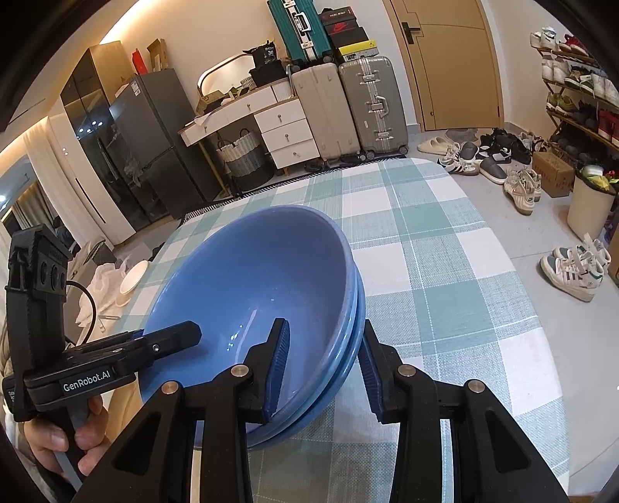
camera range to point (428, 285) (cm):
26.7
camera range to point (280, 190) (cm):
57.2
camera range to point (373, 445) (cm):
16.5
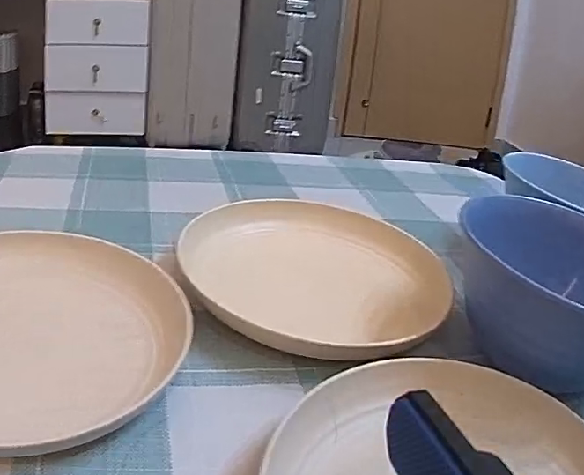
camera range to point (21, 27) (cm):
207.5
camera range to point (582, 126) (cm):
271.4
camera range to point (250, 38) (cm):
217.6
